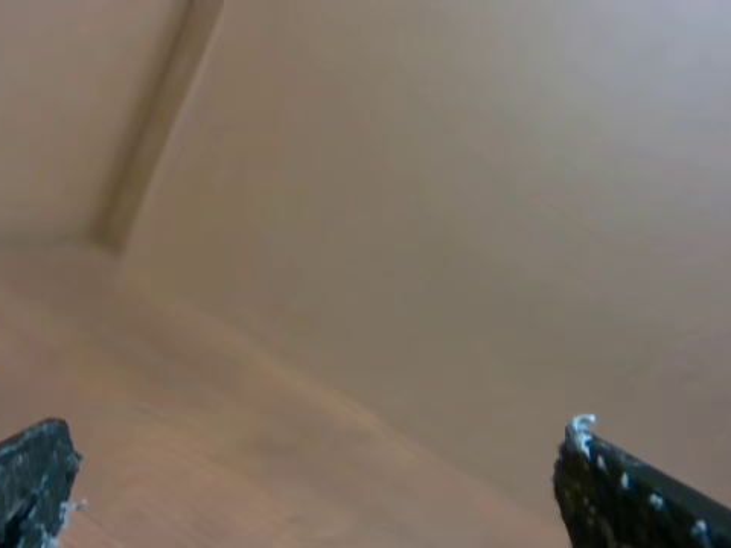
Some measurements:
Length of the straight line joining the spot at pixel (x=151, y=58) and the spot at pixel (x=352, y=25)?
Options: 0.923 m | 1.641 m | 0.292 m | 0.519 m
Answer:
0.292 m
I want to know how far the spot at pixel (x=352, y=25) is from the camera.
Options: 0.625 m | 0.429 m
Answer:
0.625 m
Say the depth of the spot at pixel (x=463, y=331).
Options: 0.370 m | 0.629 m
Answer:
0.629 m
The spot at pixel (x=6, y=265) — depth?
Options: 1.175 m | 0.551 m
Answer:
0.551 m
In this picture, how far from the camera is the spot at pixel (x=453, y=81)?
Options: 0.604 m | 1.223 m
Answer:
0.604 m
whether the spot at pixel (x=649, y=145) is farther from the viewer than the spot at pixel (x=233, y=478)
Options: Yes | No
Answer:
Yes
